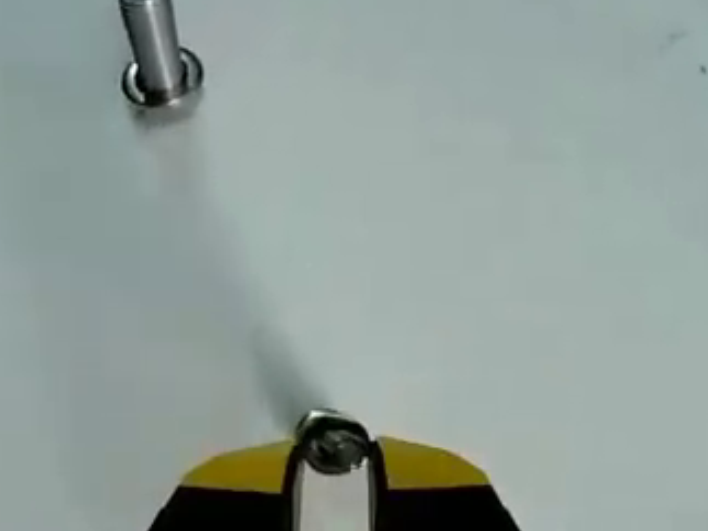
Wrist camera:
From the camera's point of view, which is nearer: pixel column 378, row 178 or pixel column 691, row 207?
Pixel column 378, row 178.

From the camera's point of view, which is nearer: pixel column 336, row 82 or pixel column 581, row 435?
Pixel column 581, row 435.

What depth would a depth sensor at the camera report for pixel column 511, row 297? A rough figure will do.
0.19 m.

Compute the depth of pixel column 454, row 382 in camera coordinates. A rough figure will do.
0.18 m.

